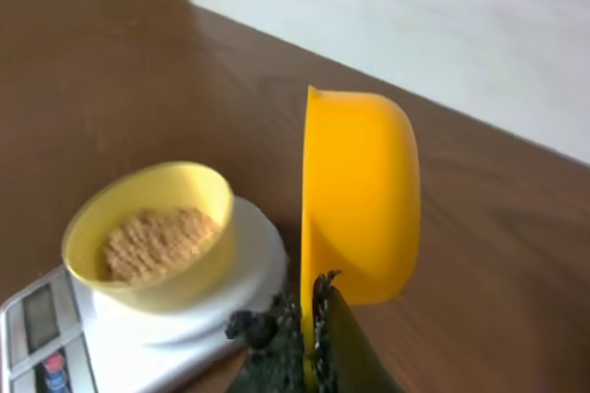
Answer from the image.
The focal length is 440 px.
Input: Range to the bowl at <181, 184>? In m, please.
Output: 0.349
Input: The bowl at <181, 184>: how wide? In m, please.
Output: 0.122
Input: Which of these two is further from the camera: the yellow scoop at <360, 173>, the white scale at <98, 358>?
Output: white scale
